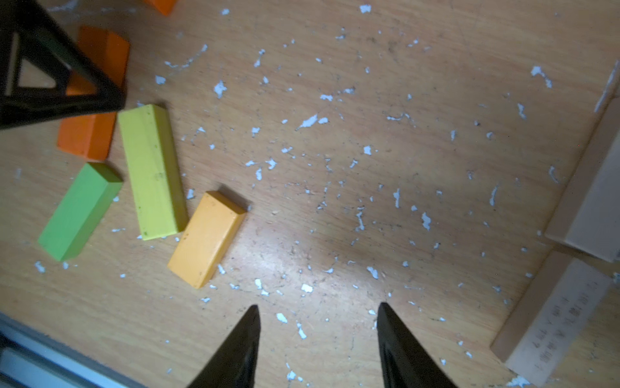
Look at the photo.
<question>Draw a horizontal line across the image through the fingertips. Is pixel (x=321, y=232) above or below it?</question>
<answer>Above.</answer>
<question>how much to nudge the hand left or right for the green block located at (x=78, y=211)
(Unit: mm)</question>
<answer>182 millimeters to the left.</answer>
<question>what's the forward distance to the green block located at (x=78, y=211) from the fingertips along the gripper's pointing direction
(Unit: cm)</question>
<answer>8.0 centimeters.</answer>
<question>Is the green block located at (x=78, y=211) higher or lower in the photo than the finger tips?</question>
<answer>Higher.</answer>
